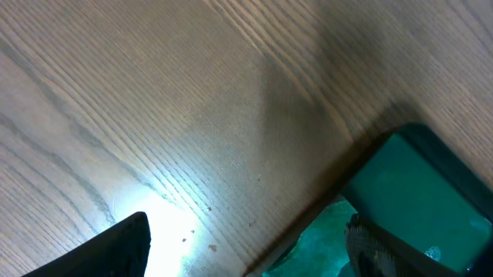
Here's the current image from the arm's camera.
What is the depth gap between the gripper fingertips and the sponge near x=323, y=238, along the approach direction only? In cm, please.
11

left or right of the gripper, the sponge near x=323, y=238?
right

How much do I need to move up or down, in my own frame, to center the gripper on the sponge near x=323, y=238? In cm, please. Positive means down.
+13

